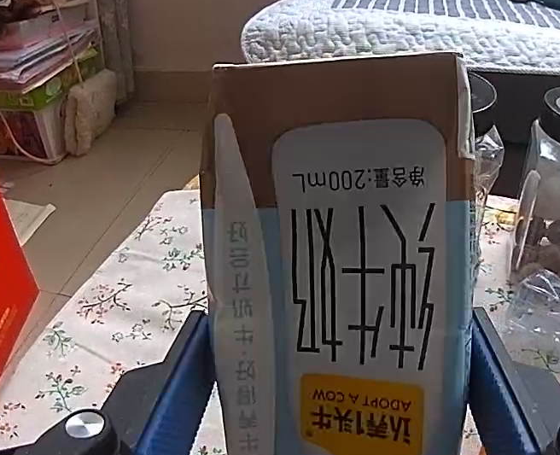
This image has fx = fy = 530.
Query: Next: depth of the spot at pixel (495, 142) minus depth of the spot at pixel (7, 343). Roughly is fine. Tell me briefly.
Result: Something like -15in.
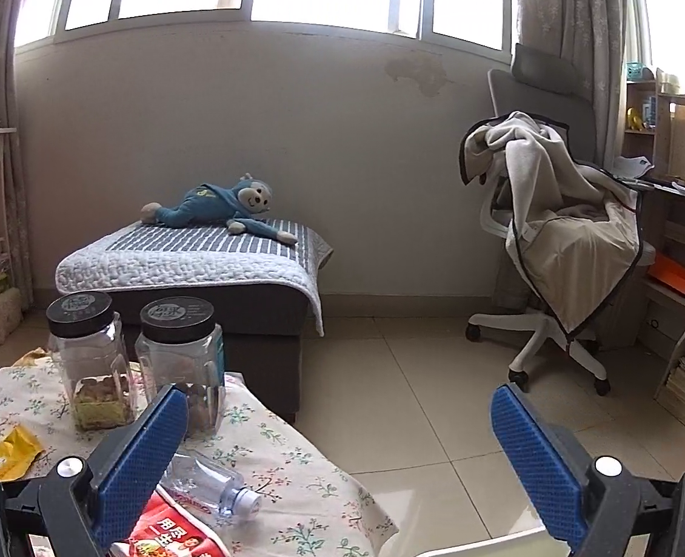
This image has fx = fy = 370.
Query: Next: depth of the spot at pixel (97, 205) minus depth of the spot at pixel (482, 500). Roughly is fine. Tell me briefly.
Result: Something like 19in.
